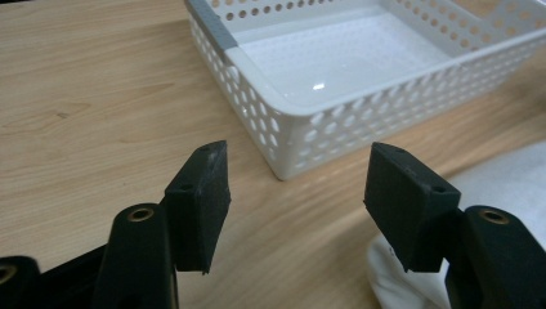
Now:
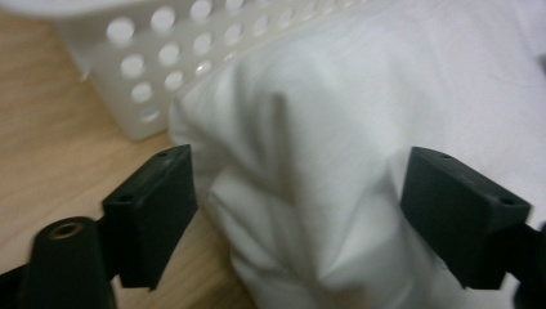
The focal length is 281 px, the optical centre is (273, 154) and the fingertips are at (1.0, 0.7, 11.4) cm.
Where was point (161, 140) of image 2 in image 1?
[300, 181]
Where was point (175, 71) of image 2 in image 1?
[327, 138]
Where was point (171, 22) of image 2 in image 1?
[341, 112]
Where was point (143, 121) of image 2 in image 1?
[295, 167]
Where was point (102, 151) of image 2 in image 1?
[258, 184]
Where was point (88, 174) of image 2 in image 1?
[251, 200]
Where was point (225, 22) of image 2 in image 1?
[366, 108]
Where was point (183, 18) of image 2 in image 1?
[348, 109]
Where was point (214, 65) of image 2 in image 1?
[348, 135]
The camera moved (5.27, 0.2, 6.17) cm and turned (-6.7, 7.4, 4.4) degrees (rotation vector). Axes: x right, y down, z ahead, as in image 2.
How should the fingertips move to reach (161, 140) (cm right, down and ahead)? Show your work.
Same point in image 1: (300, 181)
Lens distortion: small
Without the rotation = (300, 181) rotated by (6.7, -7.4, -4.4) degrees = (264, 147)
Parallax in x = 264 - 161 = 103 px
Pixels from centre = 264 - 273 = -9 px
Depth = (focal length · move right - pixels from centre · move ahead) / parallax = (281 · 5.27 - (-9) · 6.17) / 103 = (1480.87 - (-55.53)) / 103 = 1536.4 / 103 = 14.9 cm
Right of the camera = (x - centre x) · depth / focal length = (161 - 273) · 14.9 / 281 = -5.9 cm
Down from the camera = (y - centre y) · depth / focal length = (140 - 154) · 14.9 / 281 = -0.7 cm
Offset = (right, down, depth) - fingertips = (-5.9, -0.7, 14.9) - (1.0, 0.7, 11.4) = (-6.9, -1.4, 3.5) cm
Between the fingers? no
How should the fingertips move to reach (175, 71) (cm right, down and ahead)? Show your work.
Same point in image 1: (327, 138)
Lens distortion: small
Without the rotation = (327, 138) rotated by (6.7, -7.4, -4.4) degrees = (288, 102)
Parallax in x = 288 - 175 = 113 px
Pixels from centre = 288 - 273 = 15 px
Depth = (focal length · move right - pixels from centre · move ahead) / parallax = (281 · 5.27 - 15 · 6.17) / 113 = (1480.87 - 92.55) / 113 = 1388.32 / 113 = 12.3 cm
Right of the camera = (x - centre x) · depth / focal length = (175 - 273) · 12.3 / 281 = -4.3 cm
Down from the camera = (y - centre y) · depth / focal length = (71 - 154) · 12.3 / 281 = -3.6 cm
Offset = (right, down, depth) - fingertips = (-4.3, -3.6, 12.3) - (1.0, 0.7, 11.4) = (-5.3, -4.3, 0.9) cm
Between the fingers? no
